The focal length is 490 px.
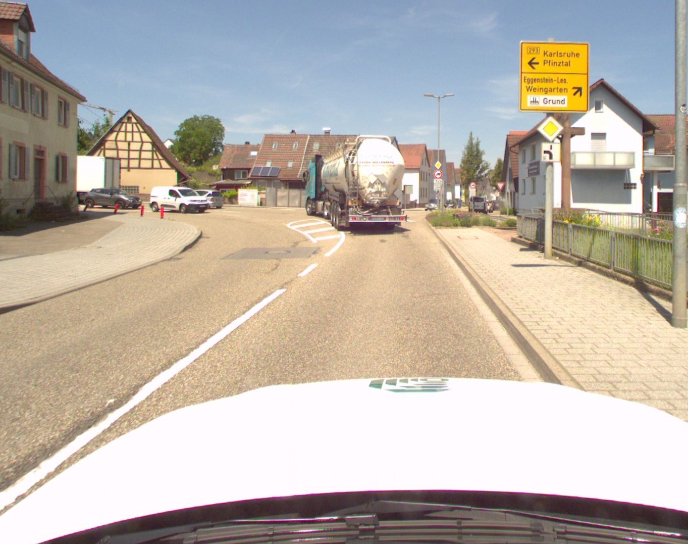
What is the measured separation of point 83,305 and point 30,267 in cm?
464

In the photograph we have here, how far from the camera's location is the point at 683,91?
450cm

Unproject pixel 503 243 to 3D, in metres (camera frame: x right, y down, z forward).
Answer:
(4.68, -0.81, 13.85)

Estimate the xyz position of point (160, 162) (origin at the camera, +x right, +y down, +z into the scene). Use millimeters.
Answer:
(-17435, -10590, 48815)

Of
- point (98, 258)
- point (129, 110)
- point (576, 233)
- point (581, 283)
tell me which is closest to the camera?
point (581, 283)

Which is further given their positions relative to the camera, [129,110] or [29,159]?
[129,110]

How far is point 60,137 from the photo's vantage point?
94.9ft

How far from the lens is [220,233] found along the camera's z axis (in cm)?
2119

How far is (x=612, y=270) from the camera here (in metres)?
7.69

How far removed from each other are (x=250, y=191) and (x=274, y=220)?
20841 mm

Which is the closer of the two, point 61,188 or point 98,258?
point 98,258

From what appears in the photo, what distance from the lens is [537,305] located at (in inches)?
238

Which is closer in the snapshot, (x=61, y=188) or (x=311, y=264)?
(x=311, y=264)

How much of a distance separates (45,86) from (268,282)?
951 inches

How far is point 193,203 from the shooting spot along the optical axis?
3473 cm

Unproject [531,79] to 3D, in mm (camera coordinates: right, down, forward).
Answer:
(4022, -4019, 9605)

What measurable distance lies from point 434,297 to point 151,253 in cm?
940

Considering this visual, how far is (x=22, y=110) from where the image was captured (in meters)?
23.9

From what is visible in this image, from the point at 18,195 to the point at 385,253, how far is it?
63.6 ft

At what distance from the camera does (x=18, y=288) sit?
9.01 metres

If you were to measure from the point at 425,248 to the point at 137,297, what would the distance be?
26.3ft

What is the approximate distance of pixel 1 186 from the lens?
22264mm

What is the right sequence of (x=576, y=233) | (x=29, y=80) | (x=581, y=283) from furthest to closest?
1. (x=29, y=80)
2. (x=576, y=233)
3. (x=581, y=283)
